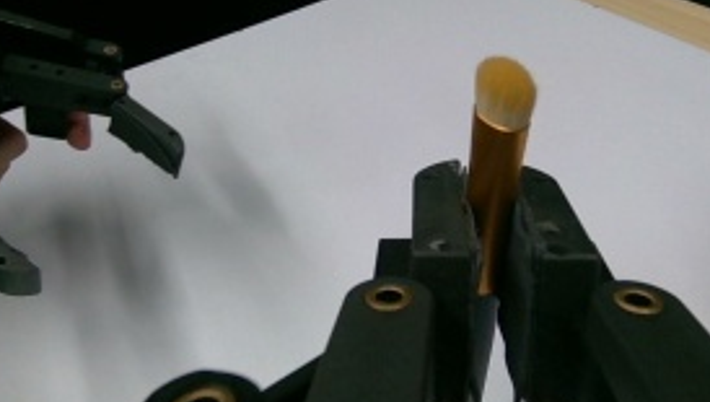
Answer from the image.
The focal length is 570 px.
<question>how much deeper in the frame is the spot at (519, 3) than the spot at (454, 356)
(in mm) Use a full sentence.</question>
<answer>The extra depth of the spot at (519, 3) over the spot at (454, 356) is 394 mm.</answer>
<question>how much deeper in the frame is the spot at (382, 32) than the spot at (260, 273)
(in mm) Use a full sentence.</question>
<answer>The extra depth of the spot at (382, 32) over the spot at (260, 273) is 170 mm.</answer>
<question>how much deeper in the frame is the spot at (86, 164) than the spot at (14, 68)
(in mm) Use a full sentence.</question>
<answer>The extra depth of the spot at (86, 164) over the spot at (14, 68) is 154 mm.</answer>
<question>how far is it the spot at (454, 356) to the spot at (14, 68)
(in mm) Use a full sentence.</question>
<answer>The spot at (14, 68) lies at a distance from the spot at (454, 356) of about 260 mm.</answer>
<question>Estimate the distance between the camera and the spot at (615, 112). (in mm) Use a full sentence.</question>
<answer>The camera is separated from the spot at (615, 112) by 341 mm.</answer>
<question>How far do you reckon the spot at (615, 112) is from the spot at (519, 3)? (in mm) Use a full sentence.</question>
<answer>The direct distance between the spot at (615, 112) and the spot at (519, 3) works out to 176 mm.</answer>
<question>Measure the straight-line distance from the spot at (86, 164) to the spot at (260, 273). (in mm) Use a full sentence.</question>
<answer>In the real scene, the spot at (86, 164) and the spot at (260, 273) are separated by 186 mm, point to point.</answer>
